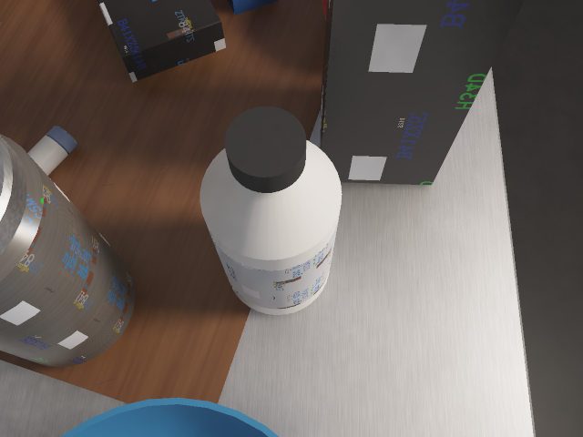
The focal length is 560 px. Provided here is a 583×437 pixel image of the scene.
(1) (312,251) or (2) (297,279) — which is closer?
(1) (312,251)

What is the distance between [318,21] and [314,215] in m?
0.232

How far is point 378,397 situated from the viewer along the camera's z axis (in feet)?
1.008

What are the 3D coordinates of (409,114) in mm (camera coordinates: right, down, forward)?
(60, -53, 283)

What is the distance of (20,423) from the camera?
30.4 cm

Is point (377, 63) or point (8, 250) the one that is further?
point (377, 63)

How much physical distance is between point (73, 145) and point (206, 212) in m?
0.167

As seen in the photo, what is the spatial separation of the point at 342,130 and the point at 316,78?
0.339ft

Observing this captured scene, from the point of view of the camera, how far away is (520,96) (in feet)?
4.718

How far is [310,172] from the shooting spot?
22.2cm

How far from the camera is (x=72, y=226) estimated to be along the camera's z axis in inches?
9.24

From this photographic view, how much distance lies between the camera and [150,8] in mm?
380

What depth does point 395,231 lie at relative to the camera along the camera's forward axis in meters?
0.345

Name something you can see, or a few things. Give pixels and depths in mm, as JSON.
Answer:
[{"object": "bottle", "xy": [272, 211], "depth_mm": 218}]

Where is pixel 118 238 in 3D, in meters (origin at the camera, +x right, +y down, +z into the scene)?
(-0.107, 0.013, 0.344)

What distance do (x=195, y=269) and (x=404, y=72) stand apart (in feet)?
0.554

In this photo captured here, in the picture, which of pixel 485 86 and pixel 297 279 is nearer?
pixel 297 279

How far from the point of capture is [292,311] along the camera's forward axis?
323 mm
